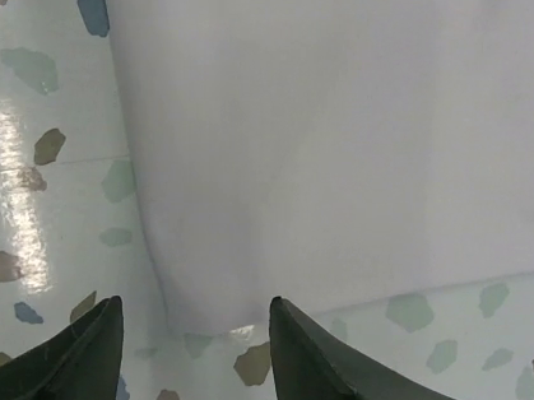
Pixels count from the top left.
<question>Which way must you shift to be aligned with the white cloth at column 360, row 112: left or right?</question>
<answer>right</answer>
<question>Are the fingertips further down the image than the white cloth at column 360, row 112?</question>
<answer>yes</answer>
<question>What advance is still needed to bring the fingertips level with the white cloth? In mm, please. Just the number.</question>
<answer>69</answer>
